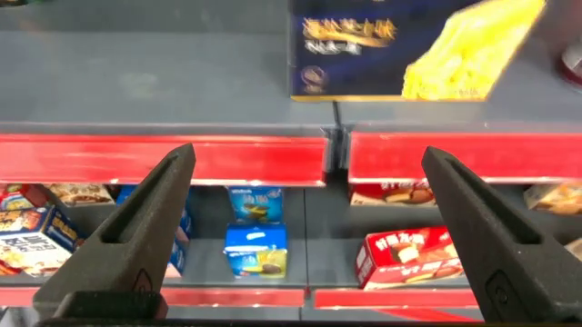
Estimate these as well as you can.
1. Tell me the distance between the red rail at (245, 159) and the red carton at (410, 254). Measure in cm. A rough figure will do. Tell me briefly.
Roughly 37 cm in a straight line.
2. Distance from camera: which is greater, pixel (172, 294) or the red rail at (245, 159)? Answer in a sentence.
Pixel (172, 294) is more distant.
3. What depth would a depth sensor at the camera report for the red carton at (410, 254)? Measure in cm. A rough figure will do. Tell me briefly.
Depth: 48 cm.
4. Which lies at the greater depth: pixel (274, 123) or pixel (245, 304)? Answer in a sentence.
I think pixel (245, 304).
